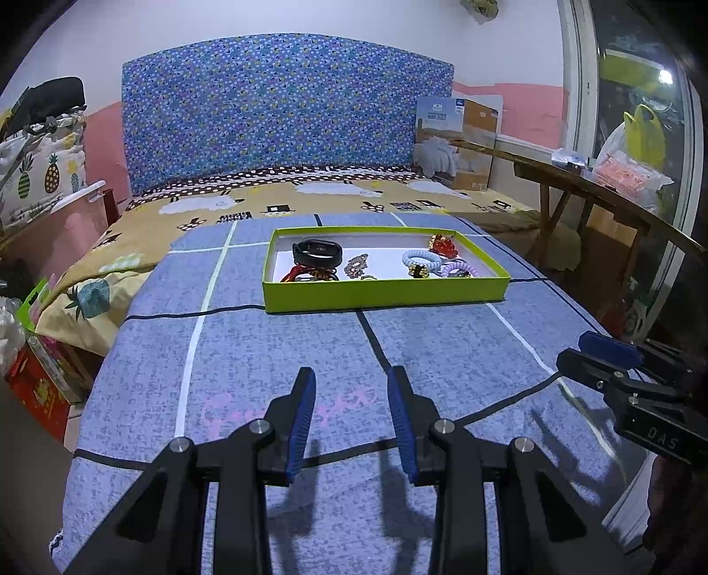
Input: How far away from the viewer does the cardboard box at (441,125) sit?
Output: Around 118.3 cm.
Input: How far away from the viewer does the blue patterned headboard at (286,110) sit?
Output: Around 113.3 cm.
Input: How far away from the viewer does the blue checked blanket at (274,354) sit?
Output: Around 21.3 cm.
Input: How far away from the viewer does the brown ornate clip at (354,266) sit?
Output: Around 33.6 cm.
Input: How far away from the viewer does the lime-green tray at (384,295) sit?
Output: Around 26.6 cm.
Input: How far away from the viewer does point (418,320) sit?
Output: Around 26.0 cm.
